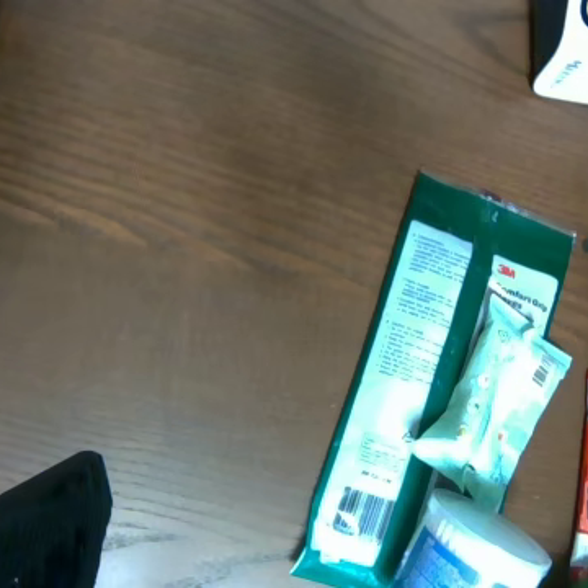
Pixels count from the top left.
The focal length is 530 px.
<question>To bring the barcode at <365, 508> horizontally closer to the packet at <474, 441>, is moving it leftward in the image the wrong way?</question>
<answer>yes</answer>
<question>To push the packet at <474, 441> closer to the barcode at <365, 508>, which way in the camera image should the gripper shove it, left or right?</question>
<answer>left</answer>
